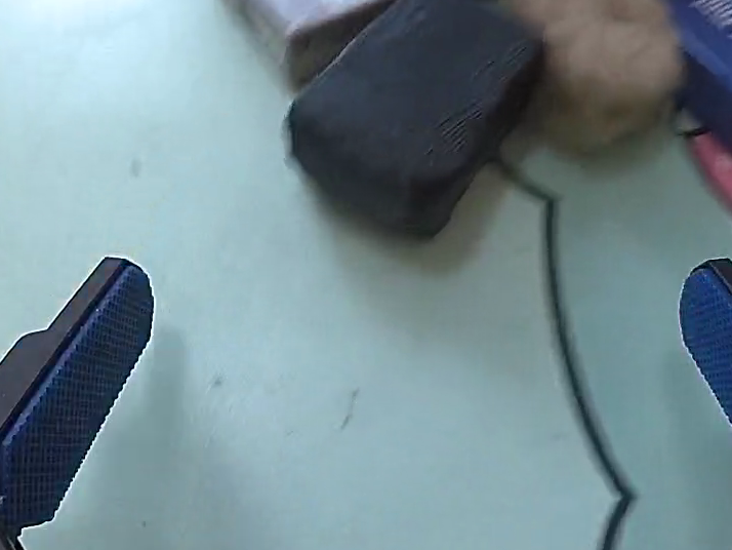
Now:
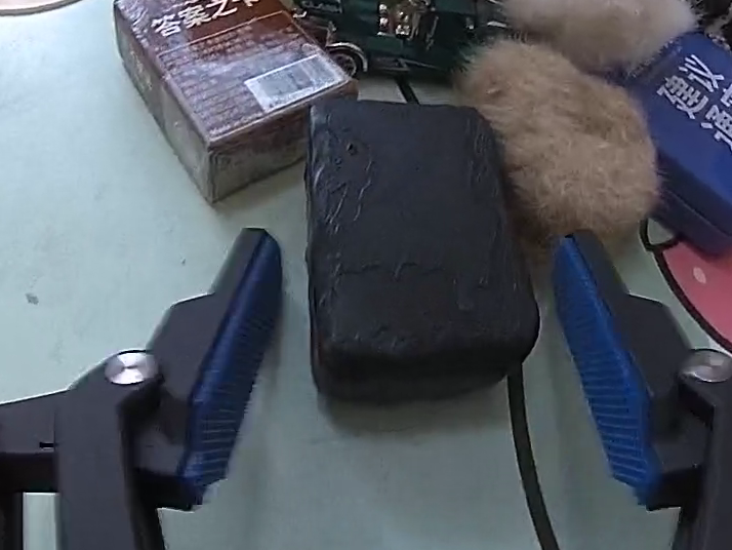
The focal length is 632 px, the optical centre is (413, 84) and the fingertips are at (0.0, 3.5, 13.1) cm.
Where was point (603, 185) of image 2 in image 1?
[620, 64]
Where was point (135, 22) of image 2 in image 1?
out of view
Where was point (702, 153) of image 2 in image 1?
[730, 58]
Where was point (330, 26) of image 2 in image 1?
out of view
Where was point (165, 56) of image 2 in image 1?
out of view
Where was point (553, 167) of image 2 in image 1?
[577, 49]
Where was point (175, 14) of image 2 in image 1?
out of view
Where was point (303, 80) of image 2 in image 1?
out of view
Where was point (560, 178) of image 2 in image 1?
[582, 57]
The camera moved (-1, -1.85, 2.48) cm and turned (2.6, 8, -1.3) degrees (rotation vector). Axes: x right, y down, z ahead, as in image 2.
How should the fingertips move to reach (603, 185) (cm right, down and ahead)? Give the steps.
Match in image 1: (620, 64)
Lens distortion: small
With the camera's turn undone = (620, 64) rotated by (-2.6, -8, 1.3) degrees = (526, 96)
Shift in y = 96 − 185 = -89 px
Pixels from centre = 96 − 84 = 12 px
Depth = (focal length × move down − pixels from centre × move ahead) ÷ shift = (632 × (-1.85) − 12 × 2.48) ÷ (-89) = (-1169.2 − 29.76) ÷ (-89) = -1198.96 ÷ (-89) = 13.5 cm
Right of the camera = (x − centre x) × depth ÷ focal length = (603 − 413) × 13.5 ÷ 632 = 4.1 cm
Down from the camera = (y − centre y) × depth ÷ focal length = (185 − 84) × 13.5 ÷ 632 = 2.2 cm
Offset = (right, down, depth) − fingertips = (4.1, 2.2, 13.5) − (0.0, 3.5, 13.1) = (4.1, -1.3, 0.4) cm
Between the fingers? maybe
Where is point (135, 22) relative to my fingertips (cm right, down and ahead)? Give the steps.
Match in image 1: out of view, so can't triangulate
Depth ≈ 14.4 cm
Right of the camera ≈ -6.8 cm
Down from the camera ≈ -1.5 cm
Offset = (right, down, depth) − fingertips = (-6.8, -1.5, 14.4) − (0.0, 3.5, 13.1) = (-6.8, -5.0, 1.3) cm
Between the fingers? no
